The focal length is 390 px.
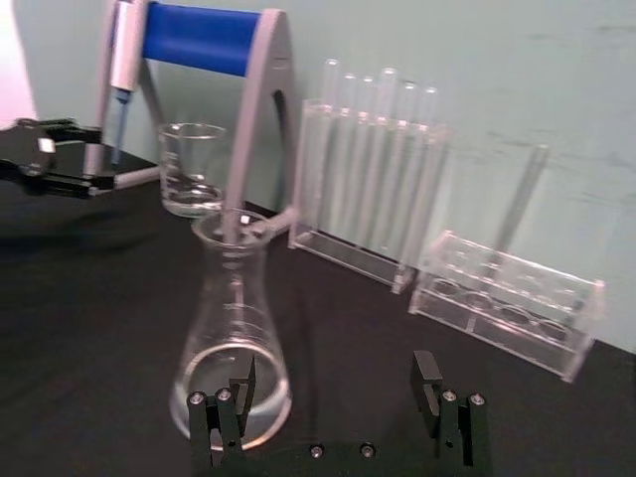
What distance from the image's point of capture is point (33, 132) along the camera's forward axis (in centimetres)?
38.0

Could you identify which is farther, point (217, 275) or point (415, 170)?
point (415, 170)

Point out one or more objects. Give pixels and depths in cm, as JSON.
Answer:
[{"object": "flask", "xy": [234, 329], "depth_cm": 23.5}]

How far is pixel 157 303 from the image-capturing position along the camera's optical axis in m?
0.386

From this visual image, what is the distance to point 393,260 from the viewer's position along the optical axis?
0.517 metres

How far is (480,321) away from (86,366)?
0.366 meters

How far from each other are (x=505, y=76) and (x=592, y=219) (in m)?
0.164

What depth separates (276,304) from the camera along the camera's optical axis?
40.8 centimetres

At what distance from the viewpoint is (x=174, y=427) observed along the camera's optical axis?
0.881ft

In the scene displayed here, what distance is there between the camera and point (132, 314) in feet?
1.206

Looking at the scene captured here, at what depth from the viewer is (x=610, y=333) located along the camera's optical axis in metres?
0.403

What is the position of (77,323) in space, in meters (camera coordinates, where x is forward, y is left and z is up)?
(0.349, 0.214, -0.076)

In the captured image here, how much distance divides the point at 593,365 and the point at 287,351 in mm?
298

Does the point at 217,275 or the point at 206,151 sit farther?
the point at 206,151

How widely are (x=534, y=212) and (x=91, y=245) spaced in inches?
19.73

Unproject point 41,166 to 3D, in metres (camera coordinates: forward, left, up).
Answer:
(0.354, 0.251, 0.066)

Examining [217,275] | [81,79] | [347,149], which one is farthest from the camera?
[81,79]

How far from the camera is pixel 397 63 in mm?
436
